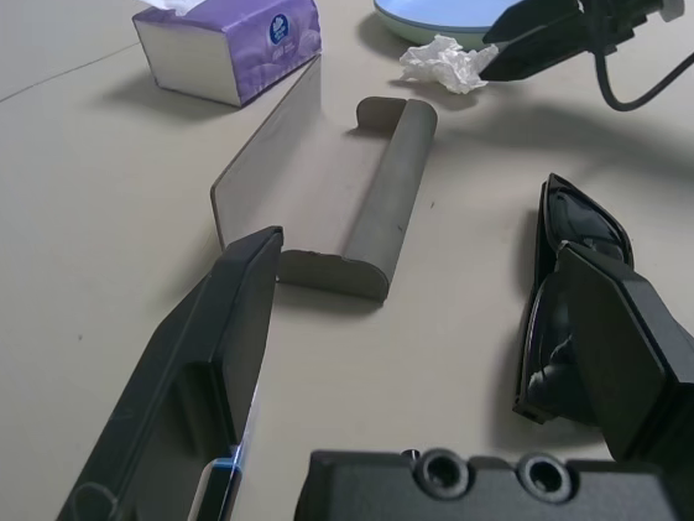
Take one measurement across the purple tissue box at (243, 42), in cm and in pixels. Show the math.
True size: about 15.0 cm
Endpoints: (151, 69), (318, 21)
Apparent size = sqrt((318 - 151)^2 + (69 - 21)^2) = 174 px
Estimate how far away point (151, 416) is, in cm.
6.8
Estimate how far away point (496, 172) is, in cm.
32.0
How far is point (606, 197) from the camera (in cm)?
30.0
